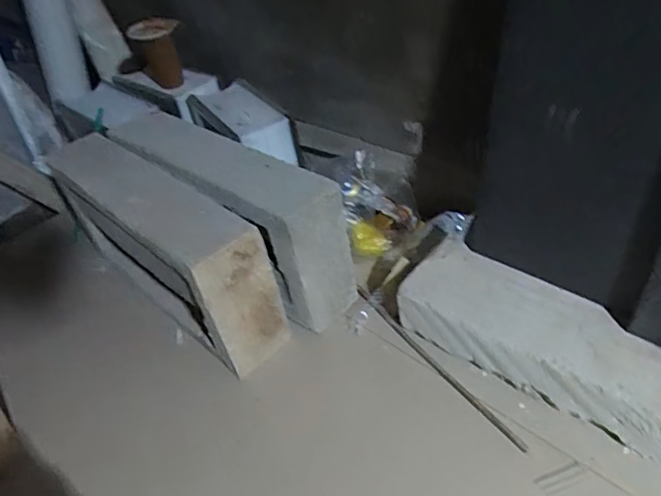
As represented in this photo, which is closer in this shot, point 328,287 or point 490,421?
point 490,421

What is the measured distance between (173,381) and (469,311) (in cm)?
38.9

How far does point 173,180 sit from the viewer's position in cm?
66.5

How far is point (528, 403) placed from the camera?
55.6cm

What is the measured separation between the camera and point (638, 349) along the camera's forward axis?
1.639ft

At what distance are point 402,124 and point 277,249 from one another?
26.5cm

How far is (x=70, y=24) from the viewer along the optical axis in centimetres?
101.6

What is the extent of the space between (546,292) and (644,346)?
108 mm

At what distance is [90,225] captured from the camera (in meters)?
0.78

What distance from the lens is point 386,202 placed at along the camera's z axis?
696mm

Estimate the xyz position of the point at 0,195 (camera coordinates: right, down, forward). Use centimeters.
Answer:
(-60.1, -9.7, 100.6)

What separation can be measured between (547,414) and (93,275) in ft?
2.11

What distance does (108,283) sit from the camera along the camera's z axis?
30.80 inches

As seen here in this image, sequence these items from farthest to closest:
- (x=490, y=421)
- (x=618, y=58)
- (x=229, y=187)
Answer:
(x=229, y=187), (x=490, y=421), (x=618, y=58)

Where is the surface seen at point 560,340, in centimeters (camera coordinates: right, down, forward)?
(23.4, 9.3, 51.6)

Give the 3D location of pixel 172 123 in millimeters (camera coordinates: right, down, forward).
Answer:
(-223, -176, 763)

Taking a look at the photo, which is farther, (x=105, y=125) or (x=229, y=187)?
(x=105, y=125)

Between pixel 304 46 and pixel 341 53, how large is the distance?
0.06 metres

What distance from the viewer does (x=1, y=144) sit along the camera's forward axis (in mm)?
941

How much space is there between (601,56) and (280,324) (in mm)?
443

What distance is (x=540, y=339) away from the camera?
1.707 feet

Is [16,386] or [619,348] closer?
[619,348]

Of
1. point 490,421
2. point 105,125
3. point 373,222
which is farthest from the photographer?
point 105,125
